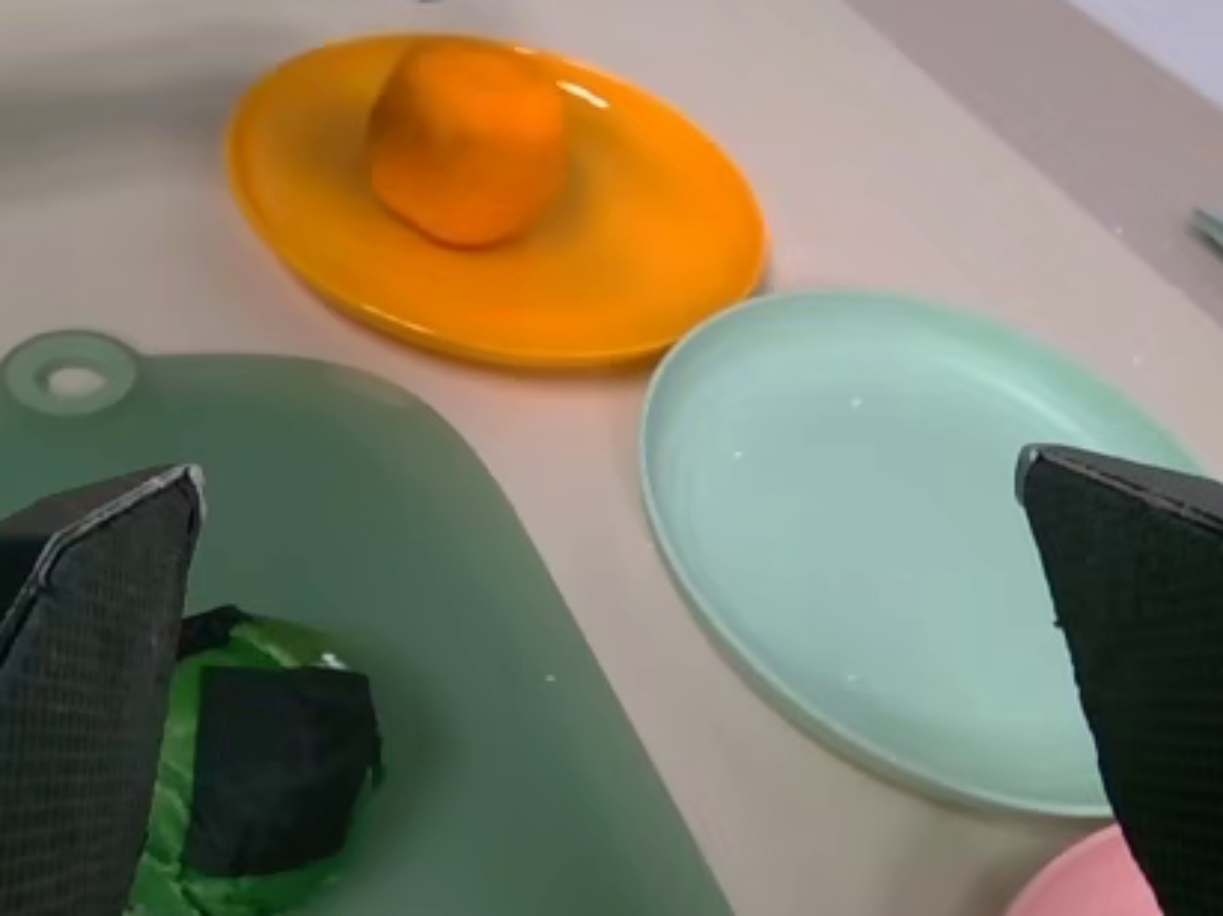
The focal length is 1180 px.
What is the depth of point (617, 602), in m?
0.32
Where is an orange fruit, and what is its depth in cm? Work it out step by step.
Pixel: (474, 144)
Opposite edges: (468, 40), (468, 248)
Span in the image = 248 - 40 = 208 px
Actual span ≈ 7.2 cm
Depth = focal length × actual span / span in the image = 1180 × 7.2 / 208 = 40.8 cm
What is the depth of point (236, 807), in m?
0.21
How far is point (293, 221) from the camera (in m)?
0.40
